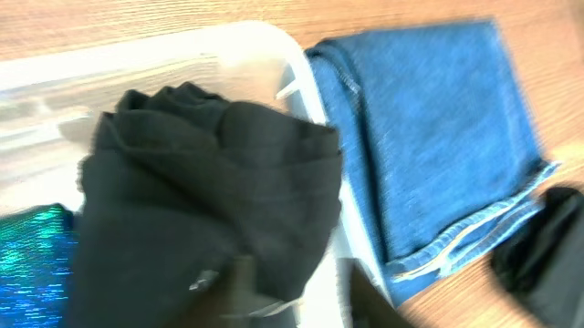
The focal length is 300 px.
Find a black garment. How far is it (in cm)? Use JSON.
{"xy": [212, 177], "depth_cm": 13.4}
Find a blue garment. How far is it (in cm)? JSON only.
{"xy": [447, 168], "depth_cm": 29.7}
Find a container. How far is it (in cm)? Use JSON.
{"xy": [240, 58], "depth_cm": 13.7}
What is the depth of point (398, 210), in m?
0.246
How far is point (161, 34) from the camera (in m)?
0.248
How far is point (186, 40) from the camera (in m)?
0.122
